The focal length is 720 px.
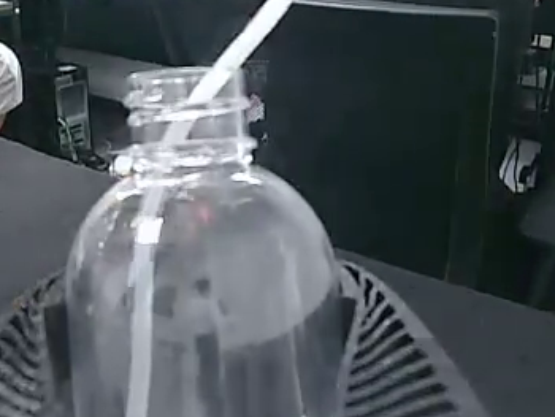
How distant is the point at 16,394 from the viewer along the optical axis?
0.113 m

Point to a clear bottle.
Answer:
[206,321]

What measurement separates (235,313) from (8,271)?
0.500 m

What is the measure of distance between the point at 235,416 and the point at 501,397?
355 mm

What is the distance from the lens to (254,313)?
0.410ft

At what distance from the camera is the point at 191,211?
0.125 m

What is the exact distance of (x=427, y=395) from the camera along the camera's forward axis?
113 millimetres

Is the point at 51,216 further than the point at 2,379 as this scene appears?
Yes

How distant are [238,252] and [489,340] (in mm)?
403

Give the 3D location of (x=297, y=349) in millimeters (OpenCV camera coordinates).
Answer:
(3, 25, 129)

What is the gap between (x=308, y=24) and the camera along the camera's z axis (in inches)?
33.58

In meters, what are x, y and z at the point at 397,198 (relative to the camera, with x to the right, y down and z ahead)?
(0.148, -0.012, 0.906)

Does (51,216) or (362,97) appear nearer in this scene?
(51,216)

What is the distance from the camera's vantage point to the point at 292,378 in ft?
0.422

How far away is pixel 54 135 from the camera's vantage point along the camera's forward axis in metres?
2.203

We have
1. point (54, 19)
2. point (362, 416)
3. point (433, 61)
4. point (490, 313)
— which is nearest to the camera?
point (362, 416)

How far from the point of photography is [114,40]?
2.205 metres

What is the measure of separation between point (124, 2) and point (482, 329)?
1868 millimetres
